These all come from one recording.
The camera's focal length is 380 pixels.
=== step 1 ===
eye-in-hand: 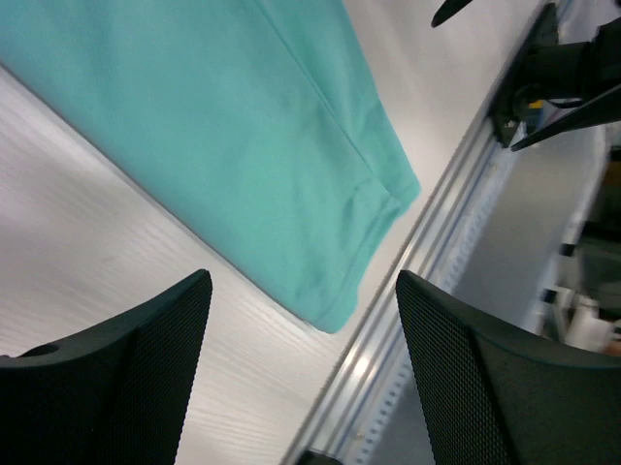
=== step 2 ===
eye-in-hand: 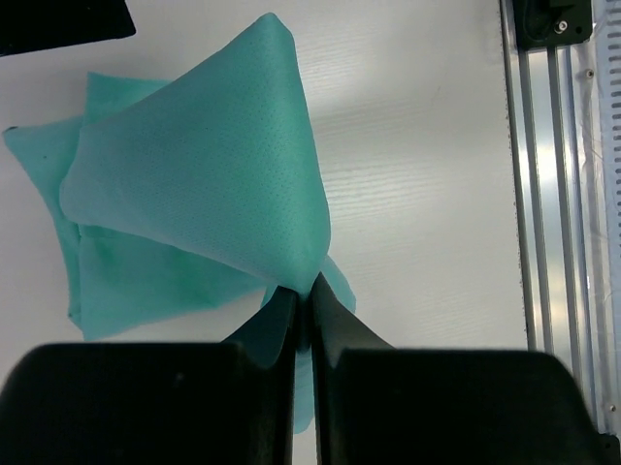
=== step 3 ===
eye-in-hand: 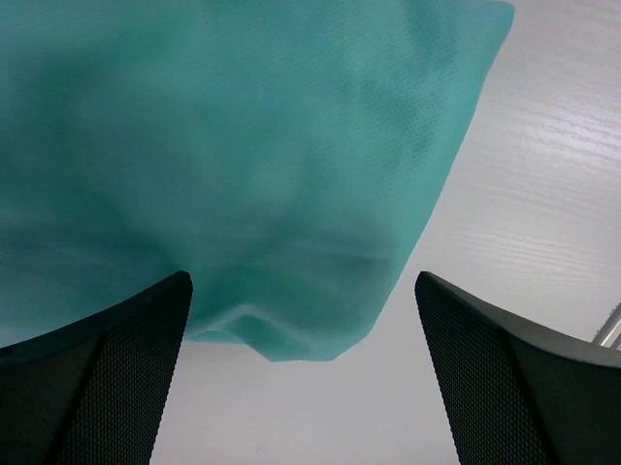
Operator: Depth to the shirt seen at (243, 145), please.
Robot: 13.1 centimeters
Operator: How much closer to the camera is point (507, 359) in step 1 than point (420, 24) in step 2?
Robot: 27.6 centimeters
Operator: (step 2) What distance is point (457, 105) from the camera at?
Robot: 35.9 centimeters
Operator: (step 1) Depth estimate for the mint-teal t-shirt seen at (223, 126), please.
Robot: 20.8 centimeters
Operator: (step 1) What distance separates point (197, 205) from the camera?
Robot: 20.5 centimeters
